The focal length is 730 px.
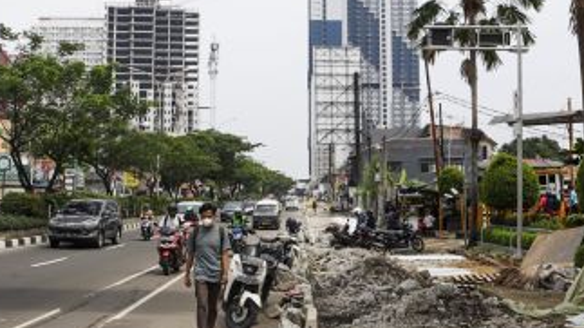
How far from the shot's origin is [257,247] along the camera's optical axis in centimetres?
1275

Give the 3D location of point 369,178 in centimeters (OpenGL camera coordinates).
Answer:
(580, -108, -5401)

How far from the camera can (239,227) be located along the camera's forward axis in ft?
54.8

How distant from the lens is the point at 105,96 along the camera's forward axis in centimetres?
3187

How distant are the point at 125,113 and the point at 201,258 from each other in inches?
1126

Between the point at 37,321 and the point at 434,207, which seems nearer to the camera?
the point at 37,321

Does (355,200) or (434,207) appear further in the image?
(355,200)

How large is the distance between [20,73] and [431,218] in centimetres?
1757

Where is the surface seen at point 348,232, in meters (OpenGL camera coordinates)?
(1.82, -2.21, -23.46)

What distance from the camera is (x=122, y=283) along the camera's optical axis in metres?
14.9

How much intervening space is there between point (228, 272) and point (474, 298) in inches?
145

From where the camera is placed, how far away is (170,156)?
70.0 meters

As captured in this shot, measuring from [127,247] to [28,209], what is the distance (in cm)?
895

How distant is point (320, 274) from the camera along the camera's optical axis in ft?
53.0

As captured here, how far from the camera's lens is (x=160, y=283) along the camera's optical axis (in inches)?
588

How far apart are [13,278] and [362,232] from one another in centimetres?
1091

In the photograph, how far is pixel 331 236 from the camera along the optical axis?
2680 centimetres

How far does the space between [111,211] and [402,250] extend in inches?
435

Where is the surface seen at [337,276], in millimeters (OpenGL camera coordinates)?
(958, -2353, -15303)

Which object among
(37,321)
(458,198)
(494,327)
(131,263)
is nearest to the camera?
(494,327)

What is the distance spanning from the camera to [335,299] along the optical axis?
475 inches

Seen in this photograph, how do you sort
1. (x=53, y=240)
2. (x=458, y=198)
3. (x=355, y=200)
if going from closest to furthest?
(x=53, y=240) < (x=458, y=198) < (x=355, y=200)

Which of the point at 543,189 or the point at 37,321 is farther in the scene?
the point at 543,189
